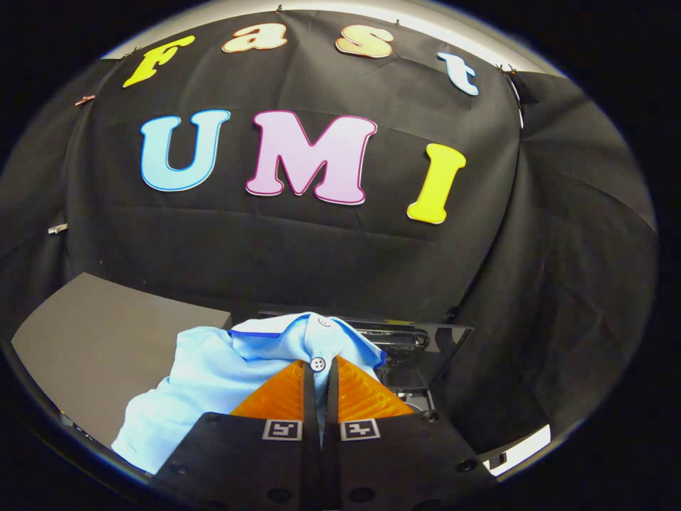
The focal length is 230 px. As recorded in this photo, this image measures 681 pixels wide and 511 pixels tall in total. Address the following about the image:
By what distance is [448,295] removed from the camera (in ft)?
2.649

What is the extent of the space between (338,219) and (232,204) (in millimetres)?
311

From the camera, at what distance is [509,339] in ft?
1.850

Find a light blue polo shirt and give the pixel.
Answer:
(206, 383)

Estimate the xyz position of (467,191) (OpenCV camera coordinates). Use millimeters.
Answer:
(421, -242, 638)

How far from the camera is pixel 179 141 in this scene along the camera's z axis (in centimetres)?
45.5

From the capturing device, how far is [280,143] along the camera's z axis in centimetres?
53.0

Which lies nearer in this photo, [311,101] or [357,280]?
[311,101]

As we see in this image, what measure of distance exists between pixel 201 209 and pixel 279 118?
0.374 metres

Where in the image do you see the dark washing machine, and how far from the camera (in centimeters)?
(411, 341), 32.7 centimeters

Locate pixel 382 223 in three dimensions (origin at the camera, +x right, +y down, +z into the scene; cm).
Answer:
(12.6, -10.8, 66.8)

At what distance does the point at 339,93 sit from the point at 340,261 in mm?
588

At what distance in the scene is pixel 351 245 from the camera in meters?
0.690

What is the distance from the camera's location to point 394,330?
326mm

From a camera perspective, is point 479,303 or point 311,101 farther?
point 479,303

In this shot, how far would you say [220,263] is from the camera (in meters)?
0.663

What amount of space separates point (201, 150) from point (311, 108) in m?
0.334

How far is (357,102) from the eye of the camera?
49.5 cm

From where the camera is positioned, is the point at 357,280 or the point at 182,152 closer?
the point at 182,152
